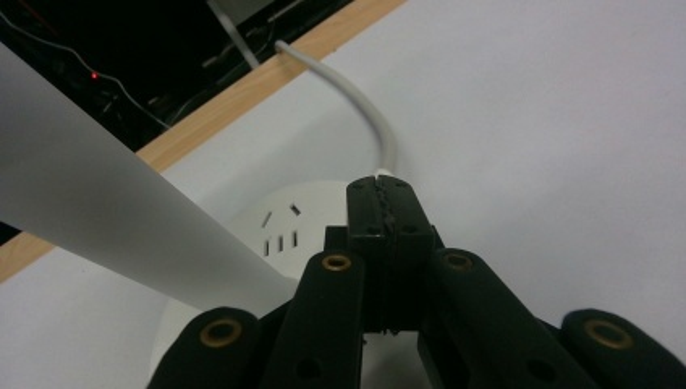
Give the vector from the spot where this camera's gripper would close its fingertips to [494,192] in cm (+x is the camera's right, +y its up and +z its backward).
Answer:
(5.6, 0.9, -4.0)

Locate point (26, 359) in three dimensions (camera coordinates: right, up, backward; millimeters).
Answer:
(-192, -99, -212)

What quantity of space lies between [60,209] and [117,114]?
6.557 ft

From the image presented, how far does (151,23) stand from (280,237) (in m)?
1.698

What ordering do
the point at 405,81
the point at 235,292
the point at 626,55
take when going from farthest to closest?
the point at 405,81 > the point at 626,55 > the point at 235,292

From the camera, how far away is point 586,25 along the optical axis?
0.186 m

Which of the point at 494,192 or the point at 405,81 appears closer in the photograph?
the point at 494,192

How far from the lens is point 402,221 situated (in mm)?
83

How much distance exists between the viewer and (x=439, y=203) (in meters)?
0.161

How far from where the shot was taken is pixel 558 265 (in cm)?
12.7

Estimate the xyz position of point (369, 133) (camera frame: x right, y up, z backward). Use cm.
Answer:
(1.5, 3.6, -20.5)

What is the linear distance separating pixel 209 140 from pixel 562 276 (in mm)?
248

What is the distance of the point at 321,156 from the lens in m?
0.212

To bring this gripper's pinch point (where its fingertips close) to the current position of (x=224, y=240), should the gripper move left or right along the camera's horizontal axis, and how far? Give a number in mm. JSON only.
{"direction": "left", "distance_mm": 41}

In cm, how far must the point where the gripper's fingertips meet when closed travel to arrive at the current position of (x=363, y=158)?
8.7

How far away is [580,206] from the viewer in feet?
0.444

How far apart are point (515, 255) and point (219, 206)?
0.171m

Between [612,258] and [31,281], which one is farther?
[31,281]

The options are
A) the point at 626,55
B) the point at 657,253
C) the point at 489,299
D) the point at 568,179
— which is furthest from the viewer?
the point at 626,55

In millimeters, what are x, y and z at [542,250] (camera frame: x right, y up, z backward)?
(75, -21, -132)

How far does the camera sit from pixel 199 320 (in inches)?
2.29

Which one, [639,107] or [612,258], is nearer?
[612,258]

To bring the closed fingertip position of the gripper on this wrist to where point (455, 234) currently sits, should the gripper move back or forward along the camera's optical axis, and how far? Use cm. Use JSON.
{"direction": "forward", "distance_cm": 3.6}

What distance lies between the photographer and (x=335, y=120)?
0.740 ft

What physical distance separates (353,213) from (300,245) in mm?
56

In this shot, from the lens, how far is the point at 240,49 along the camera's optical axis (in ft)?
5.230

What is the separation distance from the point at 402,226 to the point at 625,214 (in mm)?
101
